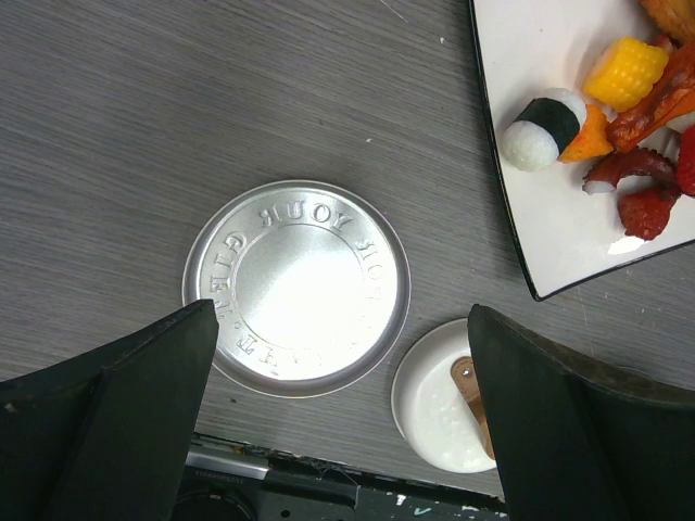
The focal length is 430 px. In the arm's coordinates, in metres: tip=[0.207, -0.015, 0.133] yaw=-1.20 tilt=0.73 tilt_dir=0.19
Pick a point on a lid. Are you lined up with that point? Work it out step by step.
Lid: at (300, 265)
Where the gripper would land if it went straight down: (312, 256)
Error right in the image ~ -0.008 m
Error up in the image ~ -0.005 m
Image right, in the arm's axes = (cos(yaw), sin(yaw)) = (cos(-1.20), sin(-1.20)) = (0.362, -0.932)
Image up, in the arm's axes = (-sin(yaw), cos(yaw)) = (0.932, 0.362)
Move = error right * image right + error up * image up = -0.008 * (0.362, -0.932) + (-0.005) * (0.932, 0.362) = (-0.008, 0.006) m
New position = tip + move = (0.207, -0.015) + (-0.008, 0.006) = (0.199, -0.009) m
Length of the move = sqrt((-0.008)**2 + 0.006**2) = 0.010 m
Lined up (within 0.02 m)? 0.010 < 0.02, so yes
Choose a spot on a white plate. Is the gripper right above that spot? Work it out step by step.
White plate: at (536, 46)
Where the gripper would land if it went straight down: (312, 256)
Error right in the image ~ 0.130 m
Error up in the image ~ 0.128 m
Image right, in the arm's axes = (cos(yaw), sin(yaw)) = (cos(-1.20), sin(-1.20)) = (0.362, -0.932)
Image up, in the arm's axes = (-sin(yaw), cos(yaw)) = (0.932, 0.362)
Move = error right * image right + error up * image up = 0.130 * (0.362, -0.932) + 0.128 * (0.932, 0.362) = (0.166, -0.075) m
New position = tip + move = (0.207, -0.015) + (0.166, -0.075) = (0.373, -0.090) m
Length of the move = sqrt(0.166**2 + (-0.075)**2) = 0.182 m
Lined up (within 0.02 m)? 0.182 >= 0.02, so no
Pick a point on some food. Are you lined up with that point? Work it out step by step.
Food: at (631, 65)
Where the gripper would land if it went straight down: (312, 256)
Error right in the image ~ 0.171 m
Error up in the image ~ 0.112 m
Image right, in the arm's axes = (cos(yaw), sin(yaw)) = (cos(-1.20), sin(-1.20)) = (0.362, -0.932)
Image up, in the arm's axes = (-sin(yaw), cos(yaw)) = (0.932, 0.362)
Move = error right * image right + error up * image up = 0.171 * (0.362, -0.932) + 0.112 * (0.932, 0.362) = (0.166, -0.119) m
New position = tip + move = (0.207, -0.015) + (0.166, -0.119) = (0.373, -0.134) m
Length of the move = sqrt(0.166**2 + (-0.119)**2) = 0.204 m
Lined up (within 0.02 m)? 0.204 >= 0.02, so no
